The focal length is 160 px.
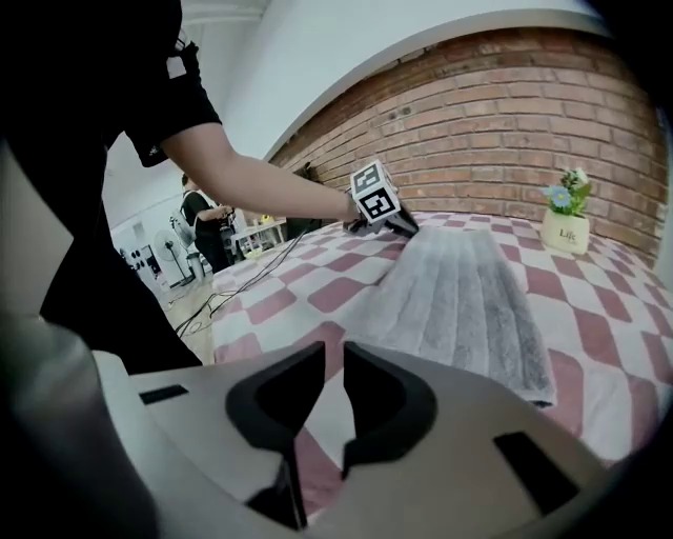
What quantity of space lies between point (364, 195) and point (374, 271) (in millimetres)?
137

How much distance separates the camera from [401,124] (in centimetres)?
52.2

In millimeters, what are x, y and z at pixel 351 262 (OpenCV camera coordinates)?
(31, -8, 339)

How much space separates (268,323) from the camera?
0.211 m

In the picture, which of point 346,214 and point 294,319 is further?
point 346,214

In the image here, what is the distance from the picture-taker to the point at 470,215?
1.568 feet

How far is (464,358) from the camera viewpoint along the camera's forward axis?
0.106m

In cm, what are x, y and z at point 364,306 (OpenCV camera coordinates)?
(3.6, 5.4, 20.5)

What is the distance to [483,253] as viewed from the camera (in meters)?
0.237

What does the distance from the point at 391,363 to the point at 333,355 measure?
9.2 centimetres

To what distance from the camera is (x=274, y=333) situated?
0.629 feet

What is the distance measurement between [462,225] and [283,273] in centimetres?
52.2

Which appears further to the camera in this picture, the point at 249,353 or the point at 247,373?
the point at 249,353

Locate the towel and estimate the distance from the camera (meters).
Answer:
(463, 284), 0.188 meters

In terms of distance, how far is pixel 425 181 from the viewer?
0.579m

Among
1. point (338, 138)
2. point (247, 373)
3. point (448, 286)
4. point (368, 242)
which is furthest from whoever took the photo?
point (338, 138)

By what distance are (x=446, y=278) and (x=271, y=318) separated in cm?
26.7

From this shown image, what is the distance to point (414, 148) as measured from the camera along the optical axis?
541 millimetres
